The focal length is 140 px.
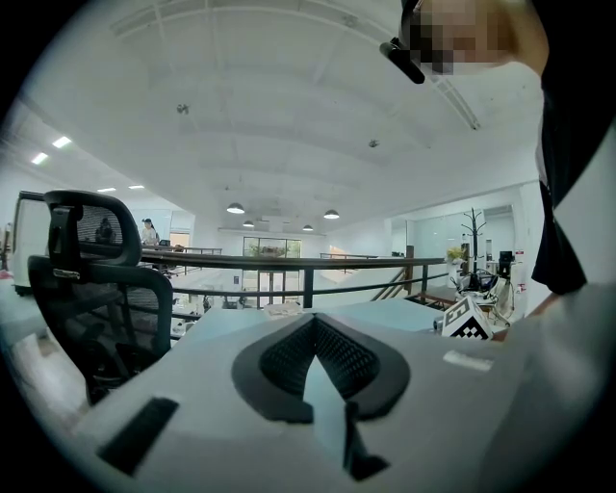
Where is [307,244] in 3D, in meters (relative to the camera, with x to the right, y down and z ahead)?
(-0.266, 0.044, 6.358)

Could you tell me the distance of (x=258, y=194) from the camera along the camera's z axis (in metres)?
5.778

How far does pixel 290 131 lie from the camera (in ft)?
9.044

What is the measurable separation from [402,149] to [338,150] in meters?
1.676

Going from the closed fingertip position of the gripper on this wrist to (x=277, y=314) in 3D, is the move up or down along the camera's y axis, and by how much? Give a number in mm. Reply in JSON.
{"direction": "down", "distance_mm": 260}

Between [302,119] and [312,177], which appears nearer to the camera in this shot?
[302,119]

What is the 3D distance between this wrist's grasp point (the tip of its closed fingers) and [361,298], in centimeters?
296.0

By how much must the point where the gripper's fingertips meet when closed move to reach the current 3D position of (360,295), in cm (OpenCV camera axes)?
(92.8, 98.9, 261.4)

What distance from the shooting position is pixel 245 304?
7245 millimetres

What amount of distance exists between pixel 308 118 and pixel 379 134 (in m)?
1.594

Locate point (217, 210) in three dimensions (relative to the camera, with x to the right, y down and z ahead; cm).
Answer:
(-431.8, -146.6, 569.6)

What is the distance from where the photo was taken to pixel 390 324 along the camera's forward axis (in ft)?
1.931

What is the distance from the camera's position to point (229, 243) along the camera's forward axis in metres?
5.975

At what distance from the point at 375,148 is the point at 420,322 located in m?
3.915

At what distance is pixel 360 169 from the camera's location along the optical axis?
13.639 feet

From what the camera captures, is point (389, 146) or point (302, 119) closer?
point (302, 119)

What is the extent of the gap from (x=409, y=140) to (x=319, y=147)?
2211 millimetres

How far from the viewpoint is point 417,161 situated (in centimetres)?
288.6

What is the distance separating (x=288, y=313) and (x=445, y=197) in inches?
141.90

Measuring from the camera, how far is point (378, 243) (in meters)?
4.527

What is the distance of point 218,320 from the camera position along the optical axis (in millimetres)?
532

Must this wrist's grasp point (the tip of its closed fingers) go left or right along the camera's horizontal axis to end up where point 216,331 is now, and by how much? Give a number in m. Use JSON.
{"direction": "left", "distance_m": 0.378}

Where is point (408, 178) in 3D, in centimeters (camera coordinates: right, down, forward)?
(248.9, -169.4, 321.5)

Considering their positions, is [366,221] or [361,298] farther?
[366,221]

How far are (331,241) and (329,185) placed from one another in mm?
2630

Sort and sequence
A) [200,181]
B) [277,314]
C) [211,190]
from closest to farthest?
1. [277,314]
2. [200,181]
3. [211,190]

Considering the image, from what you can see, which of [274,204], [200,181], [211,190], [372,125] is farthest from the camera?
[274,204]
